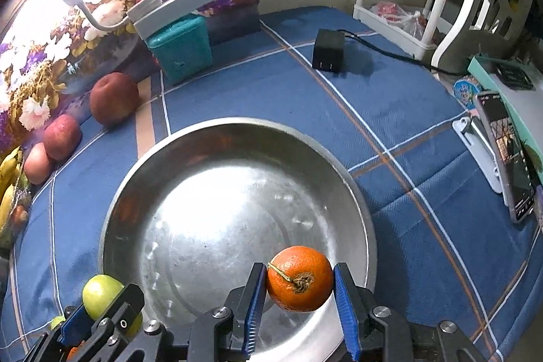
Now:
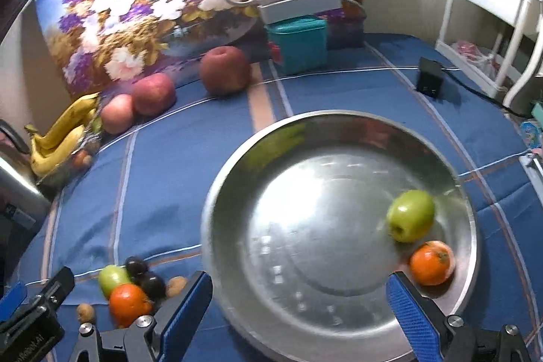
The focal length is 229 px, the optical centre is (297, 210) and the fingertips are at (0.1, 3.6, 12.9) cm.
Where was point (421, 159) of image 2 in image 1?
[303, 158]
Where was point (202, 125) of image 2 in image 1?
[101, 162]
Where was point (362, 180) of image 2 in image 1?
[242, 194]
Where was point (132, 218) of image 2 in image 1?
[64, 267]
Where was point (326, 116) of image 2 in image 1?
[192, 134]
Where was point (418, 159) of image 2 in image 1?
[300, 158]
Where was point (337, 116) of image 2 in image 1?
[204, 131]
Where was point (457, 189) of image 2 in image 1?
[346, 186]
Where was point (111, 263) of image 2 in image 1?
[59, 311]
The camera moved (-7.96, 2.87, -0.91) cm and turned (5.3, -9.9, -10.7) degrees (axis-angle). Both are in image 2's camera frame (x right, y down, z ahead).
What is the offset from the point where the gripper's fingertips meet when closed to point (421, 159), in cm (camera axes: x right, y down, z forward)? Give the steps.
Same point in image 1: (303, 158)
Lens distortion: too large to triangulate
Depth by eye ≈ 20.1 cm
Right of the camera ≈ 12.4 cm
Down from the camera ≈ -5.1 cm
From the fingertips = (right, down, depth) - fingertips = (12.4, -5.1, 20.1) - (0.1, 3.6, 12.9) = (12.3, -8.7, 7.2) cm
Between the fingers? no
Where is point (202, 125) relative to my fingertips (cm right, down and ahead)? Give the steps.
Same point in image 1: (101, 162)
Lens distortion: too large to triangulate
Depth by eye ≈ 27.1 cm
Right of the camera ≈ -12.7 cm
Down from the camera ≈ -11.3 cm
From the fingertips = (right, down, depth) - fingertips = (-12.7, -11.3, 27.1) - (0.1, 3.6, 12.9) = (-12.8, -14.9, 14.2) cm
Between the fingers? no
